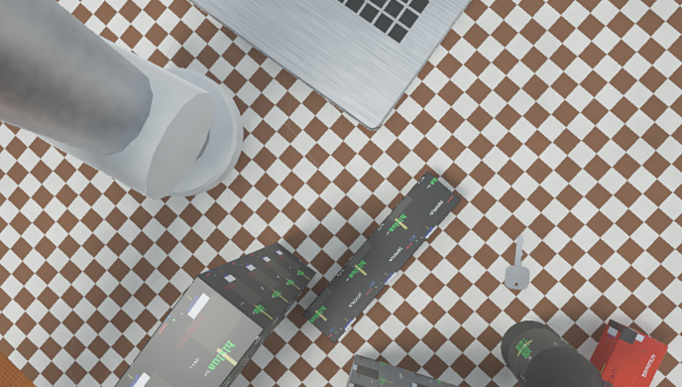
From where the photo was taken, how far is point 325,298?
0.632 metres

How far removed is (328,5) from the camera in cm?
65.9

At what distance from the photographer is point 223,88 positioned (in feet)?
2.200

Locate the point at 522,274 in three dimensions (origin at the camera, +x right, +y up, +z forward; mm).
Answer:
(194, -86, 650)

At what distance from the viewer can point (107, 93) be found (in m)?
0.398

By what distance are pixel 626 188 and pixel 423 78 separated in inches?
9.53

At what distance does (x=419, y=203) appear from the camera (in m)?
0.625

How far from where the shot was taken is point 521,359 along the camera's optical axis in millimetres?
562

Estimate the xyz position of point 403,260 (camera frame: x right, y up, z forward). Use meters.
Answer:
(0.065, -0.069, 0.626)

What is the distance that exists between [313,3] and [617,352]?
0.477 m

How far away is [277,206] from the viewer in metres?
0.674

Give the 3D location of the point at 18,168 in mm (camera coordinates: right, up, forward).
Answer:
(-380, 30, 698)

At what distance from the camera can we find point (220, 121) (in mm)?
644

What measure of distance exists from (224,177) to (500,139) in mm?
303

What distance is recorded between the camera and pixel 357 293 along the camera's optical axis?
0.630m

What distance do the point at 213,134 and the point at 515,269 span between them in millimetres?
354
